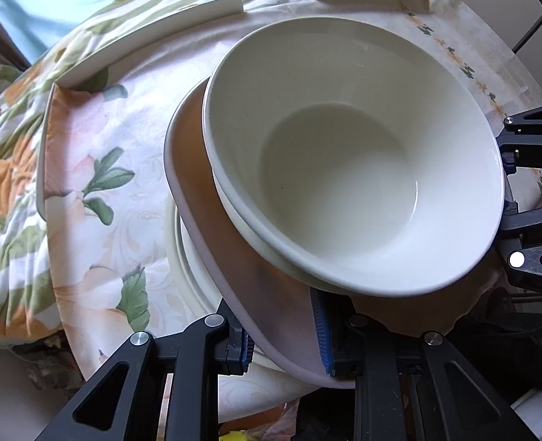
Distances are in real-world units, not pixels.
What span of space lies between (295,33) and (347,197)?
91mm

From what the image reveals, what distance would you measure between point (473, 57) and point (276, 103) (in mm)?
435

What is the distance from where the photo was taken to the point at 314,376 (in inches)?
2.82

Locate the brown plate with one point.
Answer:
(270, 307)

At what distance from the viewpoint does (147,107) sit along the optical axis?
229 millimetres

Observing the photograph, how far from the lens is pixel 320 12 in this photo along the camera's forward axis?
25.9 cm

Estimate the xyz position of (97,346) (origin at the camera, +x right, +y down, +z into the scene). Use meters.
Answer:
(-0.156, 0.113, 0.160)

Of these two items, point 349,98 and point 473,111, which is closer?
point 473,111

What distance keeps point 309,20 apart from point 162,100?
199 millimetres

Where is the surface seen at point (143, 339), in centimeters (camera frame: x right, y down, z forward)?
(-4.3, 4.0, 6.9)

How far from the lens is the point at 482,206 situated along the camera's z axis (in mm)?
77

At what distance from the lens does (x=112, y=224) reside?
190 mm

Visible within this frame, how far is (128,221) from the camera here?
0.631 feet

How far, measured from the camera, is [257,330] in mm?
78

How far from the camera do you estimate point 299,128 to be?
132mm

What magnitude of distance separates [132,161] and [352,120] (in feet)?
0.658

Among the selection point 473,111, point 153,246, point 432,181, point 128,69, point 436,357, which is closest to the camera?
point 436,357
